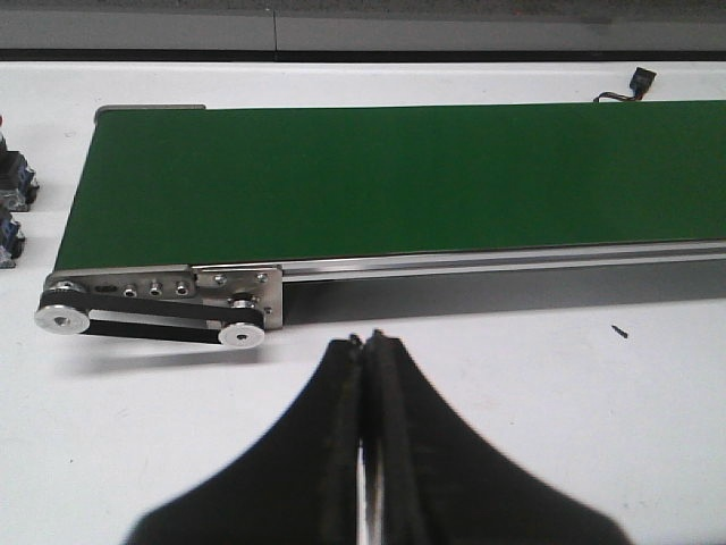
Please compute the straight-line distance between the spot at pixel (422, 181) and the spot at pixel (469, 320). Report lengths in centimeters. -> Somewhere around 10.6 centimeters.
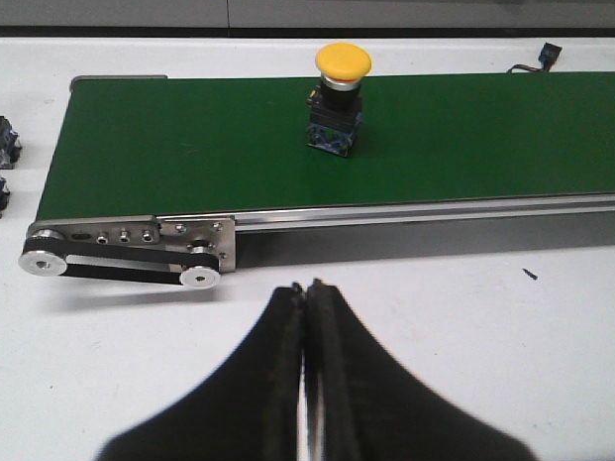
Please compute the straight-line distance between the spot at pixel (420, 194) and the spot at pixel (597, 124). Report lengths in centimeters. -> Somewhere around 18.7 centimeters.
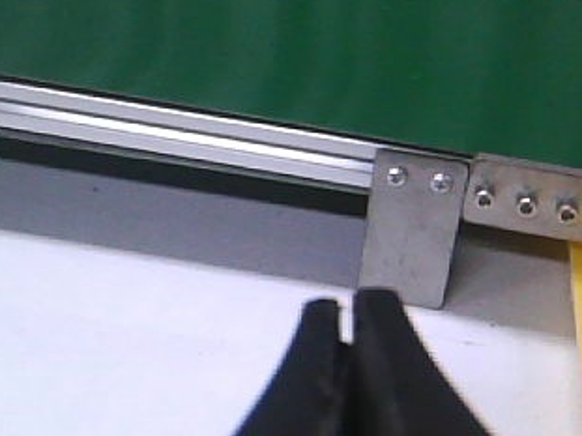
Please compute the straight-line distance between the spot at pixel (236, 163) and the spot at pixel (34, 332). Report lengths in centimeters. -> Somewhere around 9.1 centimeters.
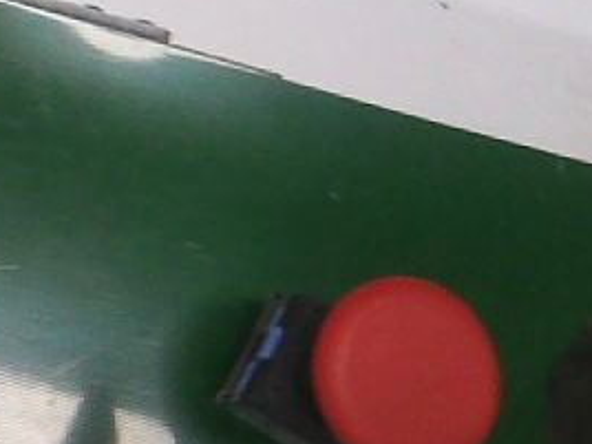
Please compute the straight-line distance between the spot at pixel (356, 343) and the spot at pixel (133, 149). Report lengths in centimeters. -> Somewhere around 9.5 centimeters.
